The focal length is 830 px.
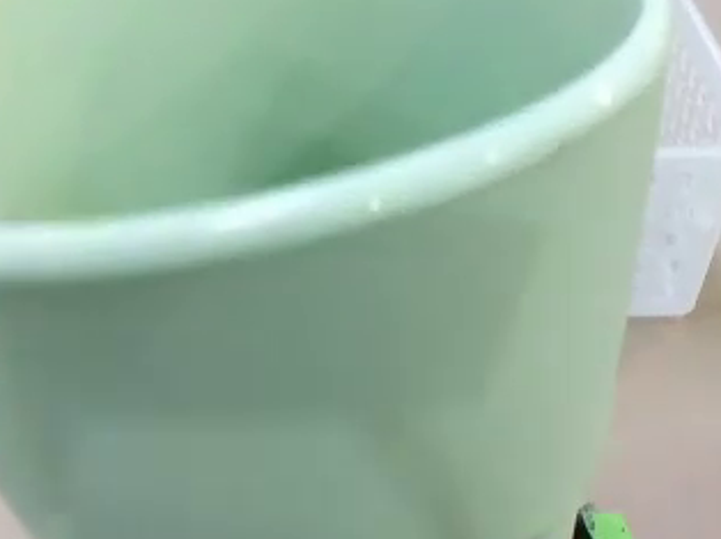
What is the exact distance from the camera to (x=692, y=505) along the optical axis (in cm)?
20.5

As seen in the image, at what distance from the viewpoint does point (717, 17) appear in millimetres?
470

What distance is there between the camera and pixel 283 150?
0.392 feet

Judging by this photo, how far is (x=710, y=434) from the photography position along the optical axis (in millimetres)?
223

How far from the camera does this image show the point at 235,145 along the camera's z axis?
0.118 metres
